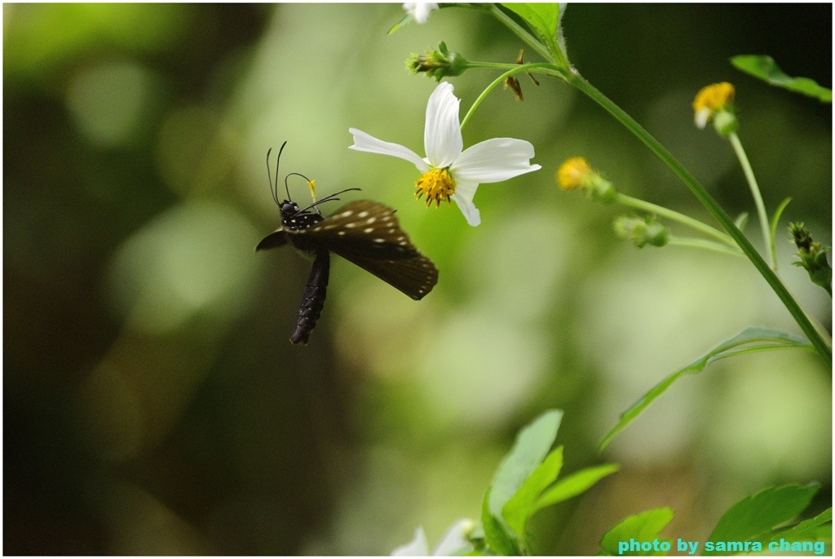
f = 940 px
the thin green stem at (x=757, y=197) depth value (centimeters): 16.2
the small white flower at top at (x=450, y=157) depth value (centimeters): 17.7
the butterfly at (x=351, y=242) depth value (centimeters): 18.1
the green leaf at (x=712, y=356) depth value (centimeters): 15.7
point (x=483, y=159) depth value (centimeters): 17.5
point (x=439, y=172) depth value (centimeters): 17.9
